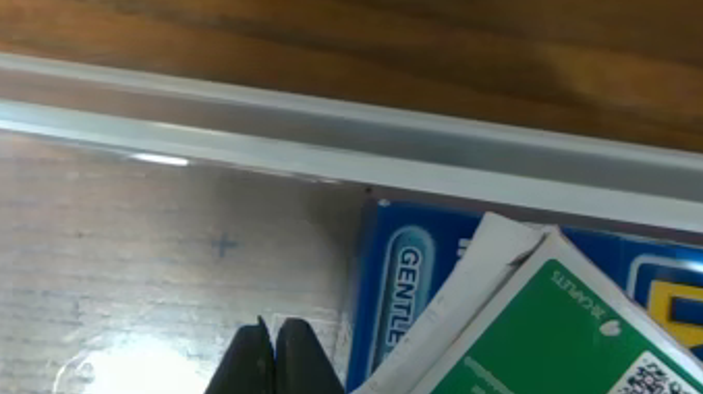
Input: Depth of the spot at pixel (579, 169) from the viewer?
a) 35 cm
b) 77 cm
c) 16 cm
d) 168 cm
Output: c
Input: i need the depth for the spot at pixel (183, 164)
a) 28 cm
b) 52 cm
c) 15 cm
d) 97 cm
Output: c
Input: dist the spot at pixel (204, 366) to the spot at pixel (608, 214)?
a) 21 cm
b) 14 cm
c) 10 cm
d) 31 cm
Output: c
Input: Need depth of the spot at pixel (13, 237) from the camera.
a) 53 cm
b) 15 cm
c) 23 cm
d) 35 cm
Output: b
Input: How long would a straight line from the spot at pixel (579, 169) to the spot at pixel (13, 237) be?
a) 13 cm
b) 7 cm
Output: a
Input: The spot at pixel (268, 92) is how far from the spot at pixel (183, 164)?
a) 1 cm
b) 5 cm
c) 9 cm
d) 3 cm
Output: d
Input: I want to know how far the spot at pixel (608, 214) is from the camera.
a) 29 cm
b) 15 cm
Output: b
